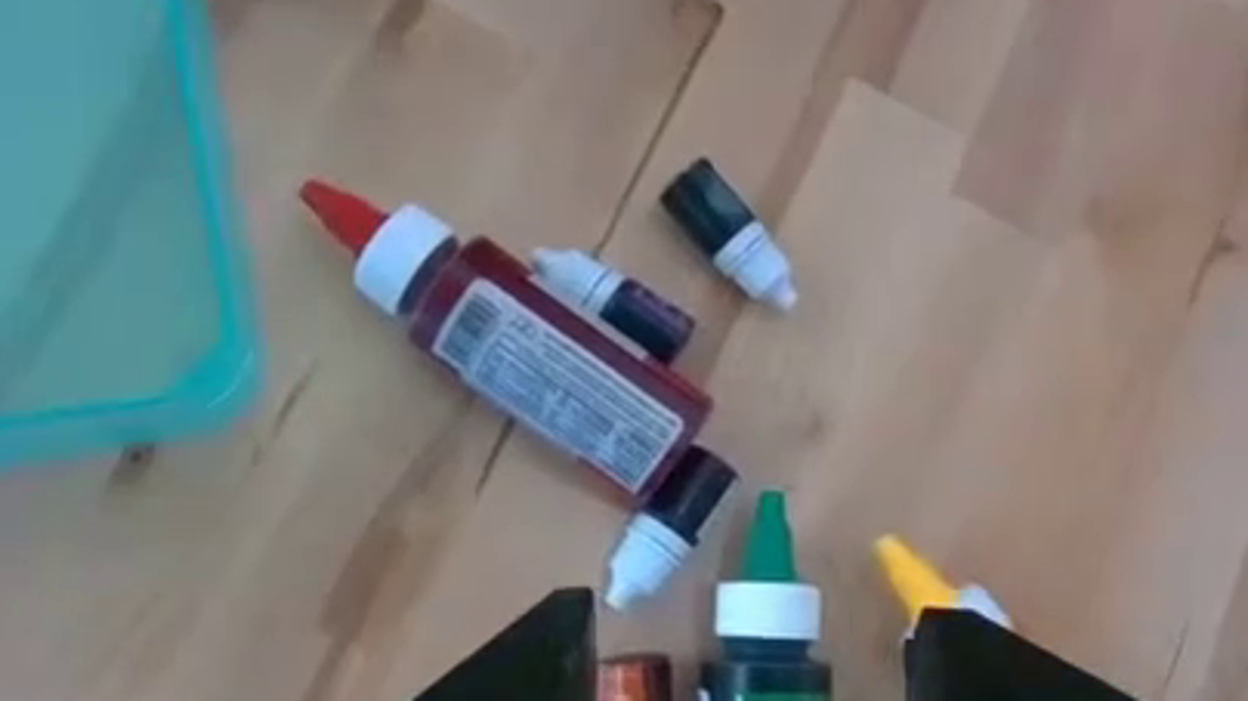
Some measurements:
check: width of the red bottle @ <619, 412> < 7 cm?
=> yep
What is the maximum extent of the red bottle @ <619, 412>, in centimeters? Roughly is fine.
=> 12 cm end to end.
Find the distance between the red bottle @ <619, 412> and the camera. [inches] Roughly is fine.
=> About 10 in from the camera.
